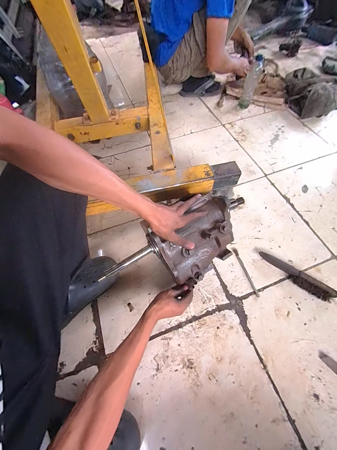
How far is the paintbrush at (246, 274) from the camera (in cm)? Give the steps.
Edge pixels: (232, 247), (259, 297)
Physical size parallel to the image plane ≈ 19.0 cm
Size in pixels = sqrt((259 - 232)^2 + (297 - 247)^2) = 57 px
Focal length ≈ 180 px
Distance = focal length * physical size / size in pixels = 180 * 19.0 / 57 = 60.0 cm
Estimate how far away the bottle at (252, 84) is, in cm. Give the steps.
Edge pixels: (261, 54), (241, 108)
Physical size parallel to the image plane ≈ 31.0 cm
Size in pixels = sqrt((261 - 241)^2 + (108 - 54)^2) = 58 px
Distance = focal length * physical size / size in pixels = 180 * 31.0 / 58 = 96.2 cm
